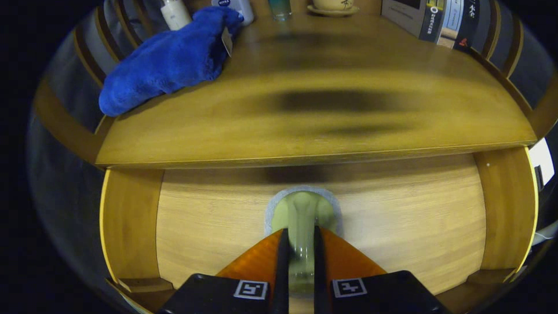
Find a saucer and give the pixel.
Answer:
(332, 13)

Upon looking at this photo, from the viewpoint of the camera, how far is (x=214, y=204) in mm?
236

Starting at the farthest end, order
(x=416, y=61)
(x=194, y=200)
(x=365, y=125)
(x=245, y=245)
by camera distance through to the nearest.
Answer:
(x=194, y=200) > (x=245, y=245) > (x=416, y=61) > (x=365, y=125)

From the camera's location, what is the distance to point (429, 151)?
9.2 centimetres

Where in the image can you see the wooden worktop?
(331,114)

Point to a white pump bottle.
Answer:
(175, 8)

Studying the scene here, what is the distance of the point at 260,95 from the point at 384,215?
194 millimetres

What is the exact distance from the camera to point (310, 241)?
126 millimetres

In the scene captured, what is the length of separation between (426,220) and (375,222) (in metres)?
0.071

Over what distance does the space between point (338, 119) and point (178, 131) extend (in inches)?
4.81

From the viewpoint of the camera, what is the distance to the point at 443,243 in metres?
0.146

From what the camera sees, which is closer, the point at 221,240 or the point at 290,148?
the point at 290,148

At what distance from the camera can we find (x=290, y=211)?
143 mm

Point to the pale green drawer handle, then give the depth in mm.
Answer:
(300, 213), 139 mm

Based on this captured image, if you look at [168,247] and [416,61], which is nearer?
[416,61]

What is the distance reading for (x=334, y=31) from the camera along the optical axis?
7.32 inches

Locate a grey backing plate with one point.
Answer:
[272, 207]

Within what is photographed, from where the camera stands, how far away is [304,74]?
0.142m

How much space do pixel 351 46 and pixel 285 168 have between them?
18.5 cm

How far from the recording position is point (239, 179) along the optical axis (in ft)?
0.802

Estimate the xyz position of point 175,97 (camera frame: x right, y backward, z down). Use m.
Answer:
(-0.108, -0.165, -0.068)

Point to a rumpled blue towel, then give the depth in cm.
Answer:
[168, 59], 12.0 cm

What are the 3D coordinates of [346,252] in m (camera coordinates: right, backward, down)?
(0.037, -0.091, 0.064)
